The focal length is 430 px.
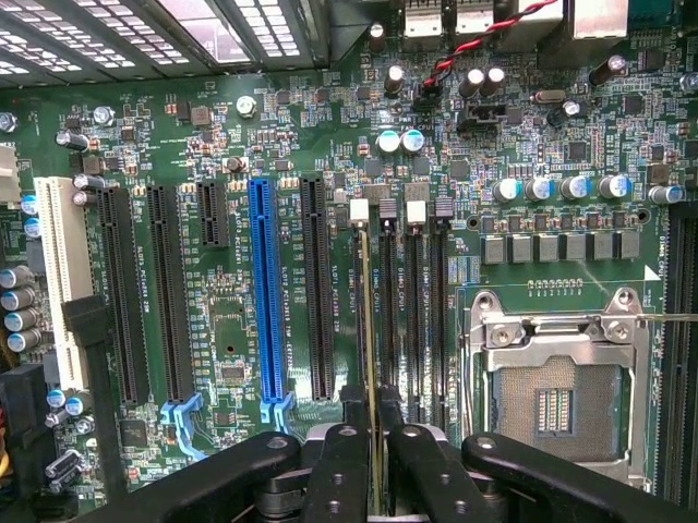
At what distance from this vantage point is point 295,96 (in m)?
0.17

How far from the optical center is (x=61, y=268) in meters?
0.17

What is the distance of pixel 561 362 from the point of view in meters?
0.18

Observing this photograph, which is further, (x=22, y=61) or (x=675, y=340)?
(x=675, y=340)

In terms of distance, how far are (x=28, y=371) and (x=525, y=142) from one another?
22.8 cm

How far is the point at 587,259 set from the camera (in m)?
0.17

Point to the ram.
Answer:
(369, 326)

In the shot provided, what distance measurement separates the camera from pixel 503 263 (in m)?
0.17

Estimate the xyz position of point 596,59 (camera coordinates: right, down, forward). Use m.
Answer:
(0.091, -0.077, 0.156)

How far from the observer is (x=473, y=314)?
17.8cm

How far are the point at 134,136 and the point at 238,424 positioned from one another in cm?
13.1

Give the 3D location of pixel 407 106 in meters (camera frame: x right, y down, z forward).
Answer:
(0.024, -0.064, 0.171)

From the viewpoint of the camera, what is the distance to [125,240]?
0.18 m

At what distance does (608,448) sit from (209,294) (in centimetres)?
18.1

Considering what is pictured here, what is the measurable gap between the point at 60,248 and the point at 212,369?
0.255 feet

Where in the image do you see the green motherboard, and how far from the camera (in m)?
(218,142), 0.175 m

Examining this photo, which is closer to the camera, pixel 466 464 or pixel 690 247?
pixel 466 464

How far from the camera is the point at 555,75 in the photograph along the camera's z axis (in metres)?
0.17

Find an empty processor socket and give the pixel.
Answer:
(557,397)

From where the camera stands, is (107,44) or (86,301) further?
(86,301)
